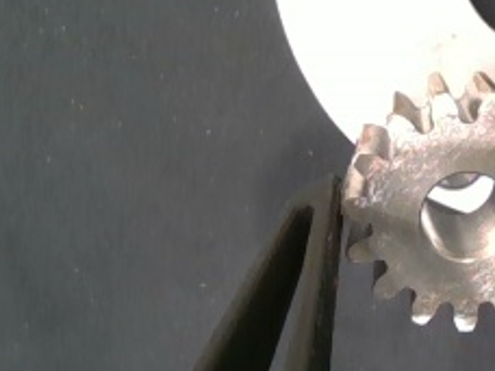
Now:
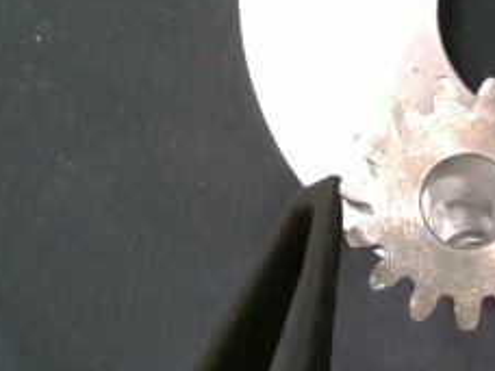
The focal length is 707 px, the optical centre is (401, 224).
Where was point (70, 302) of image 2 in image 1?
[74, 241]
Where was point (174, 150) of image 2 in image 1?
[184, 97]
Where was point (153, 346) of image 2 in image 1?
[152, 287]
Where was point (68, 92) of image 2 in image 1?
[84, 35]
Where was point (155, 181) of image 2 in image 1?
[163, 126]
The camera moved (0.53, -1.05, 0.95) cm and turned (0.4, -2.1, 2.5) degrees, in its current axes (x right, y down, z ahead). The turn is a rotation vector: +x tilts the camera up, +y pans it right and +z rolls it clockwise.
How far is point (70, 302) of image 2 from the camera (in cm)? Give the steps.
Same point in image 1: (74, 241)
Lens distortion: small
Without the rotation = (74, 241) rotated by (-0.4, 2.1, -2.5) degrees = (106, 259)
Parallax in y = 259 - 302 = -43 px
Pixels from centre = 259 - 224 = 35 px
Depth = (focal length · move down - pixels from centre · move ahead) / parallax = (707 · (-1.05) - 35 · 0.95) / (-43) = (-742.35 - 33.25) / (-43) = -775.6 / (-43) = 18.0 cm
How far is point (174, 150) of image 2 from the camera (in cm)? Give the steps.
Same point in image 1: (184, 97)
Lens distortion: small
Without the rotation = (184, 97) rotated by (-0.4, 2.1, -2.5) degrees = (207, 112)
Parallax in y = 112 - 150 = -38 px
Pixels from centre = 112 - 224 = -112 px
Depth = (focal length · move down - pixels from centre · move ahead) / parallax = (707 · (-1.05) - (-112) · 0.95) / (-38) = (-742.35 - (-106.4)) / (-38) = -635.95 / (-38) = 16.7 cm
